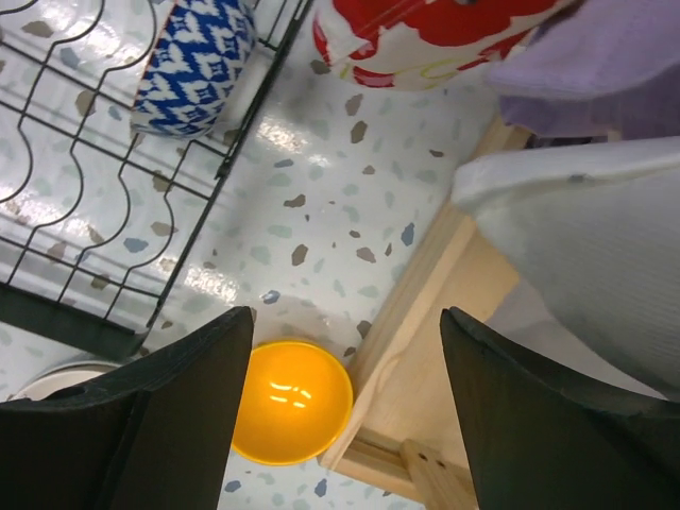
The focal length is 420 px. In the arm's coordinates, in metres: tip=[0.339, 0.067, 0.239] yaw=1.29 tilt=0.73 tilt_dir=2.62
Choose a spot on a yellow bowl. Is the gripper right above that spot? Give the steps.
Yellow bowl: pixel (295, 401)
Where the gripper would land: (291, 239)
Offset right in the picture ~ -0.001 m
Offset up in the picture ~ -0.144 m
Picture right, in the arm's axes = (cos(yaw), sin(yaw)) = (cos(1.29), sin(1.29)) = (0.277, 0.961)
Picture up, in the arm's axes = (-sin(yaw), cos(yaw)) = (-0.961, 0.277)
Move = offset right * picture right + offset up * picture up = -0.001 * (0.277, 0.961) + (-0.144) * (-0.961, 0.277) = (0.138, -0.041) m
Goal = tip + move = (0.339, 0.067) + (0.138, -0.041) = (0.477, 0.026) m
Distance to move = sqrt(0.138**2 + (-0.041)**2) = 0.144 m
Lined up (within 0.02 m)? 0.144 >= 0.02, so no
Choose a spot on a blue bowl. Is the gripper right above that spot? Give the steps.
Blue bowl: pixel (206, 39)
Where the gripper would land: (291, 239)
Offset right in the picture ~ -0.053 m
Offset up in the picture ~ 0.122 m
Picture right, in the arm's axes = (cos(yaw), sin(yaw)) = (cos(1.29), sin(1.29)) = (0.277, 0.961)
Picture up, in the arm's axes = (-sin(yaw), cos(yaw)) = (-0.961, 0.277)
Move = offset right * picture right + offset up * picture up = -0.053 * (0.277, 0.961) + 0.122 * (-0.961, 0.277) = (-0.132, -0.017) m
Goal = tip + move = (0.339, 0.067) + (-0.132, -0.017) = (0.207, 0.050) m
Distance to move = sqrt((-0.132)**2 + (-0.017)**2) = 0.133 m
Lined up (within 0.02 m)? 0.133 >= 0.02, so no
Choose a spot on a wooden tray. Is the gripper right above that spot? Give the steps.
Wooden tray: pixel (400, 445)
Where the gripper would land: (291, 239)
Offset right in the picture ~ 0.107 m
Offset up in the picture ~ -0.217 m
Picture right, in the arm's axes = (cos(yaw), sin(yaw)) = (cos(1.29), sin(1.29)) = (0.277, 0.961)
Picture up, in the arm's axes = (-sin(yaw), cos(yaw)) = (-0.961, 0.277)
Move = offset right * picture right + offset up * picture up = 0.107 * (0.277, 0.961) + (-0.217) * (-0.961, 0.277) = (0.238, 0.043) m
Goal = tip + move = (0.339, 0.067) + (0.238, 0.043) = (0.577, 0.110) m
Distance to move = sqrt(0.238**2 + 0.043**2) = 0.242 m
Lined up (within 0.02 m)? 0.242 >= 0.02, so no
